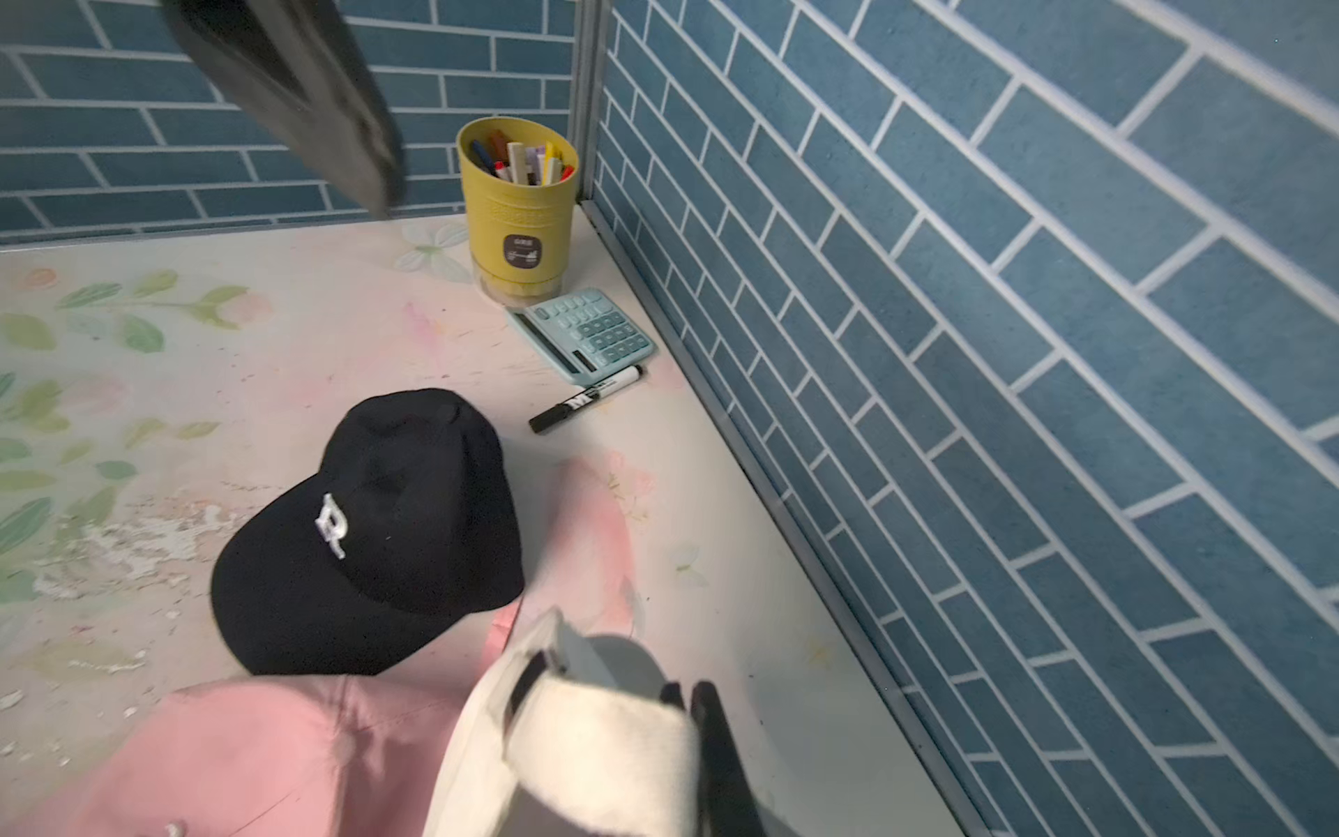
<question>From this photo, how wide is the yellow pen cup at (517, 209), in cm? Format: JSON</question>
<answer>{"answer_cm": 11.3}</answer>
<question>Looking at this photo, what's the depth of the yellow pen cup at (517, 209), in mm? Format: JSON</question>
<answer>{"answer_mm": 473}</answer>
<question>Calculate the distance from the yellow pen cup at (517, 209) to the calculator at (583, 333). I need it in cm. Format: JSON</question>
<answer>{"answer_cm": 14.3}</answer>
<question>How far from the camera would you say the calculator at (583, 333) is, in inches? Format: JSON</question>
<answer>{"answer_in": 22.3}</answer>
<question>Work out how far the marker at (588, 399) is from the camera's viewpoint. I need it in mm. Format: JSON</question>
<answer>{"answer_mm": 531}</answer>
